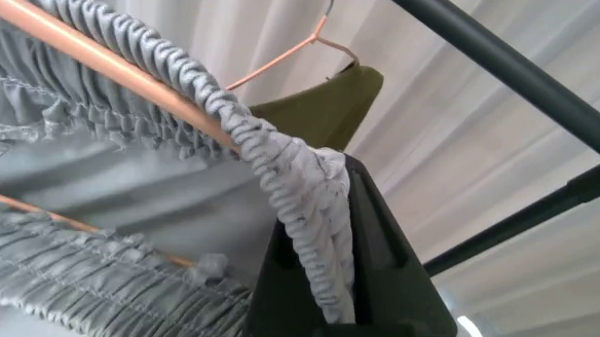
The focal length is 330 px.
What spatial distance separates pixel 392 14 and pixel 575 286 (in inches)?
43.21

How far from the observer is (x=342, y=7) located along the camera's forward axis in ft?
3.097

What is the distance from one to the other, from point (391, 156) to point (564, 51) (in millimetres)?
544

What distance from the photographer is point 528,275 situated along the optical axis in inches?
46.96

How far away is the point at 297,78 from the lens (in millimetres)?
1154

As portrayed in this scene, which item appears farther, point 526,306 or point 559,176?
point 526,306

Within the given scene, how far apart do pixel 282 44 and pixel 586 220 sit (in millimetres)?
1079

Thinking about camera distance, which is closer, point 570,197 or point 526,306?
point 570,197

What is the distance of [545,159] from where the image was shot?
0.939m

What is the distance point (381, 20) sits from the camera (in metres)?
0.913

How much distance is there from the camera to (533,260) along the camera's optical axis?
1.148 m

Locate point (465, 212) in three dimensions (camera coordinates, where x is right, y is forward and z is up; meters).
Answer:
(0.580, 1.163, -0.152)

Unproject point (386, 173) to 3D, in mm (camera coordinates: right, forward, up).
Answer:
(314, 1214, -16)

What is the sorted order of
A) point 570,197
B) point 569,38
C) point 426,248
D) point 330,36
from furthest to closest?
point 426,248
point 330,36
point 569,38
point 570,197

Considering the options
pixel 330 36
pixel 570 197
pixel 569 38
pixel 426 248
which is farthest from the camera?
pixel 426 248

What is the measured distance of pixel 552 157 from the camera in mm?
927

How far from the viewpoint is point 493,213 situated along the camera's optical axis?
111.4 cm

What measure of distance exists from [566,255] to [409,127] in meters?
0.670

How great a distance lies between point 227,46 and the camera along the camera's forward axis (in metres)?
1.214

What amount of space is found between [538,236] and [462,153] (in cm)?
39.2

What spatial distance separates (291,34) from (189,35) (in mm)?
443

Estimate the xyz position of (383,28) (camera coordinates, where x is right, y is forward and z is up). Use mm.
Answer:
(230, 923, 388)

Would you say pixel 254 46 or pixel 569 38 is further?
pixel 254 46
